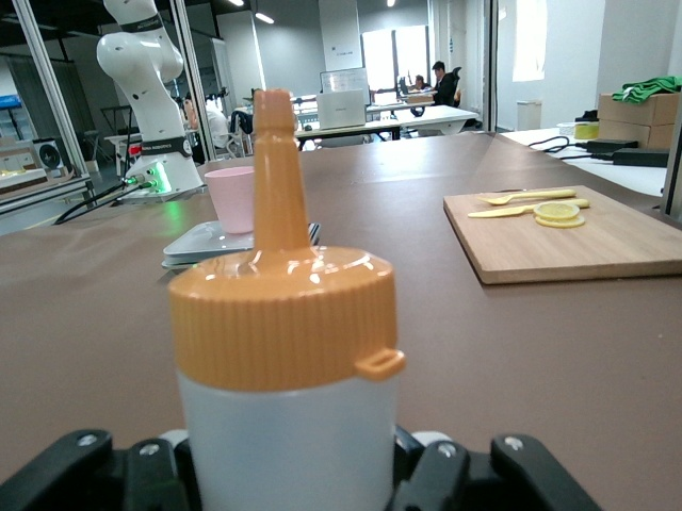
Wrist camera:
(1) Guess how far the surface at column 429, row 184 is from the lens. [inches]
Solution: about 35.4 inches
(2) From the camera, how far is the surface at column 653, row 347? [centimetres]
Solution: about 31.1 centimetres
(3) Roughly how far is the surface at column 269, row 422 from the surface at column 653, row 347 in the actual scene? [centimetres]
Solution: about 34.1 centimetres
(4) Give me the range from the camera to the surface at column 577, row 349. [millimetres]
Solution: about 319 millimetres
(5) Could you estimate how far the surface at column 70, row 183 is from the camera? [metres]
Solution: about 1.811 metres
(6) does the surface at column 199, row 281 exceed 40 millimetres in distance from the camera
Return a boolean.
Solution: true
